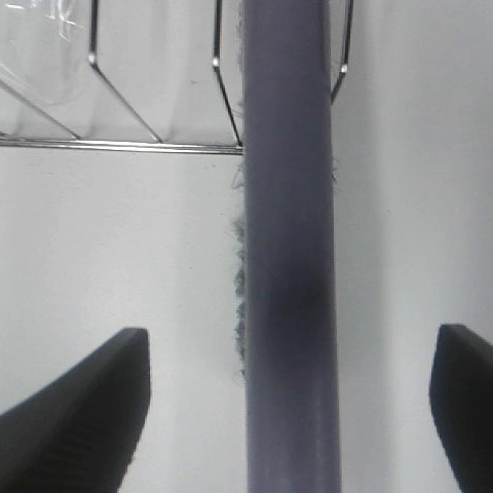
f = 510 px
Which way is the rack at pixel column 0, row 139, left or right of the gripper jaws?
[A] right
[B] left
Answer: B
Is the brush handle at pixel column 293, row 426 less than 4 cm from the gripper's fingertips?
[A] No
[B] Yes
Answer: A
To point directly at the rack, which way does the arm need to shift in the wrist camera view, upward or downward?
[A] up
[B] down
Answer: A
